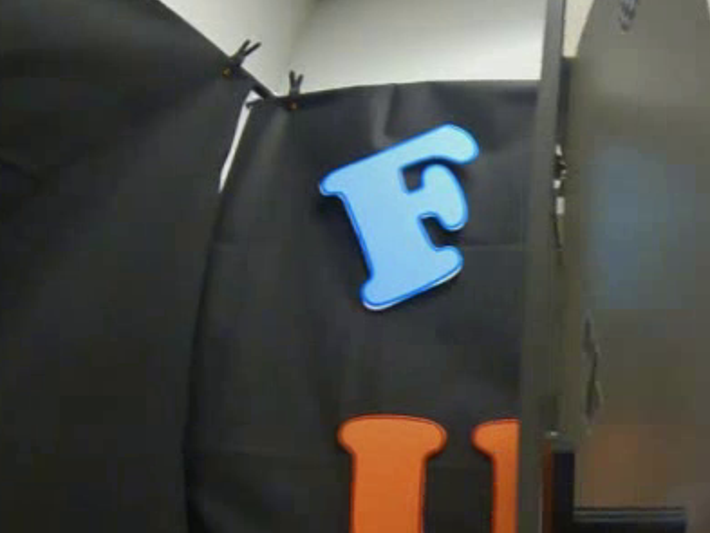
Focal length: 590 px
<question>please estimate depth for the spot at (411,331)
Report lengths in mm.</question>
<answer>roughly 850 millimeters</answer>
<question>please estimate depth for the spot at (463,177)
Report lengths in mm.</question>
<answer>roughly 942 millimeters</answer>
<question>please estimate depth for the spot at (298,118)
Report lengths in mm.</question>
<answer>roughly 1122 millimeters</answer>
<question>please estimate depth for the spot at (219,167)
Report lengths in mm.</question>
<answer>roughly 997 millimeters</answer>
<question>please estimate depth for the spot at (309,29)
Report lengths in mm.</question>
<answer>roughly 1338 millimeters</answer>
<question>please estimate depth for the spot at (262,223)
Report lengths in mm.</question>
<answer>roughly 997 millimeters</answer>
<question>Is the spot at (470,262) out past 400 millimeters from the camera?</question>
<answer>yes</answer>
